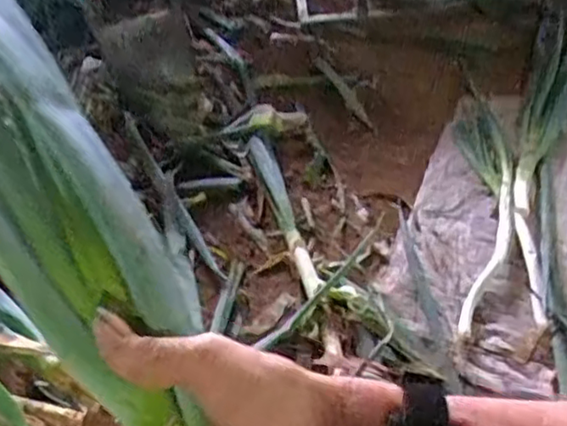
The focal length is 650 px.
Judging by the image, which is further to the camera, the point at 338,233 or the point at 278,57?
the point at 278,57

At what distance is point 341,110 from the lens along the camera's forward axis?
1537mm

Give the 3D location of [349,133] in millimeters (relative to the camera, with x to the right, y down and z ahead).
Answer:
(154, -185, 1523)

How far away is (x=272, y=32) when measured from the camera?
6.730ft

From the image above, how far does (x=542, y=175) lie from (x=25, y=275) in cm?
112.5

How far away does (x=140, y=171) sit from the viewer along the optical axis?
138.5 cm

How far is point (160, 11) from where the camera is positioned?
166.7 centimetres

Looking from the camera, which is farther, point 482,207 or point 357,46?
point 357,46

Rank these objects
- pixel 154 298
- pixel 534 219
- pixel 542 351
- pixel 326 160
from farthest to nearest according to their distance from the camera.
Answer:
pixel 326 160 > pixel 534 219 > pixel 542 351 > pixel 154 298

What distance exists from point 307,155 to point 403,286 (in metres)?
0.43

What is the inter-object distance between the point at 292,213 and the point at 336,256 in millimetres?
139

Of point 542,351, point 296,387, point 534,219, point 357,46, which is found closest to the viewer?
point 296,387

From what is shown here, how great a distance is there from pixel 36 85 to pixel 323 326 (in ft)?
2.35

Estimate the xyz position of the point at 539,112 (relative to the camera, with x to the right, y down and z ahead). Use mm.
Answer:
(598, -234, 1518)

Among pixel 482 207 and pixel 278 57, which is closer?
pixel 482 207

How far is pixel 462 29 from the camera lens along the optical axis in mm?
2018

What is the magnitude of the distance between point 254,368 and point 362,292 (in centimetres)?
79.7

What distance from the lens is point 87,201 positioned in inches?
13.22

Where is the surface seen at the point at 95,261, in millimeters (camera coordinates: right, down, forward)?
(-99, 26, 343)

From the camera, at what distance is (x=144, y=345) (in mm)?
299

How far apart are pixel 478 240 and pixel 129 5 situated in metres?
1.09

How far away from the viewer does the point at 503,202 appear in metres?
1.19

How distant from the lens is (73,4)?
159.1 cm
